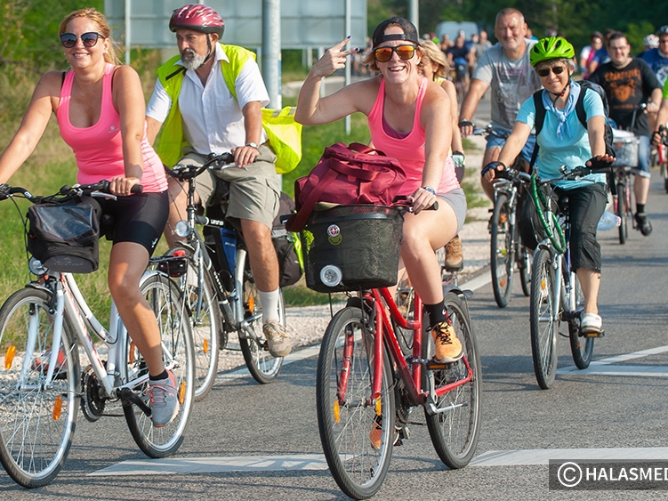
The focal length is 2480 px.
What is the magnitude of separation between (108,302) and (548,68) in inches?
174

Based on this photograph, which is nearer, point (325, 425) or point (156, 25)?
point (325, 425)

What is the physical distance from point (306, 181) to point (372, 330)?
650 millimetres

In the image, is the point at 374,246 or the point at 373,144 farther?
the point at 373,144

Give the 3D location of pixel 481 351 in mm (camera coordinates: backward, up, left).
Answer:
(-16217, -657, -965)

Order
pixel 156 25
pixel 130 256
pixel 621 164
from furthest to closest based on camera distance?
1. pixel 156 25
2. pixel 621 164
3. pixel 130 256

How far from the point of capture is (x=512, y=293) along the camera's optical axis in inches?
822

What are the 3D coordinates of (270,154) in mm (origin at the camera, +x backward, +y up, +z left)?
(-14821, 574, 377)

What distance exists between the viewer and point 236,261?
14486 mm

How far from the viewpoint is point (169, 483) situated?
10.5 metres

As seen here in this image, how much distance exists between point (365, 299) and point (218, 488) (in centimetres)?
108

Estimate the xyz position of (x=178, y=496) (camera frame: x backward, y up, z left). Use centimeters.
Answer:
(-1013, -101, 64)

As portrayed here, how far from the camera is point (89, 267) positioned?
10.4 m

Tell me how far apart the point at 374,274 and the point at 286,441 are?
8.44ft

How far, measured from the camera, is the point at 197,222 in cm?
1376

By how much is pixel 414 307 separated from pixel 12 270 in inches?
383

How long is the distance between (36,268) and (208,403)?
3.34 metres

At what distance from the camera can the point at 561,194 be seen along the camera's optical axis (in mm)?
14958

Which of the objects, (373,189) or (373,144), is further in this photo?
(373,144)

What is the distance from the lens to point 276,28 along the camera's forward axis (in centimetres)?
2083

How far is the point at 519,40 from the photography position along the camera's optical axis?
20.6 metres

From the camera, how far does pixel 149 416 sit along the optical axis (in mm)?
11174

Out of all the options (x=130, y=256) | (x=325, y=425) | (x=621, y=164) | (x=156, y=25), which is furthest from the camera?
(x=156, y=25)
